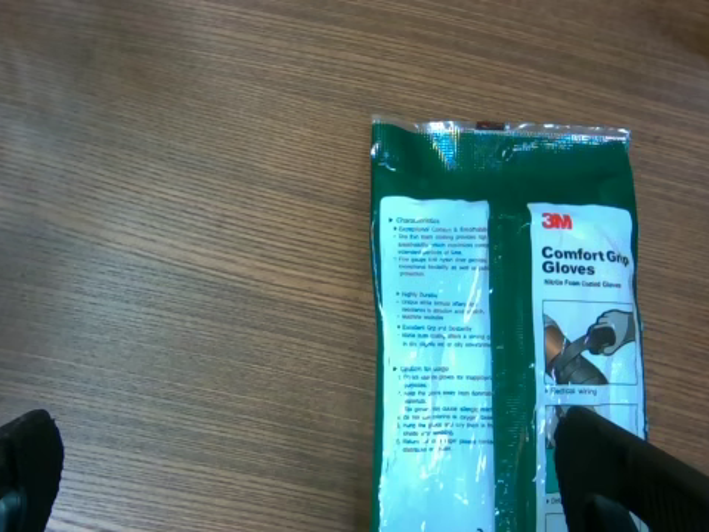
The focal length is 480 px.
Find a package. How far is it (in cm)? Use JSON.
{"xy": [505, 229], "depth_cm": 23.0}
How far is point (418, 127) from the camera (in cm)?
24.7
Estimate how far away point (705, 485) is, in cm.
6.7
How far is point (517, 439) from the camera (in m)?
0.21
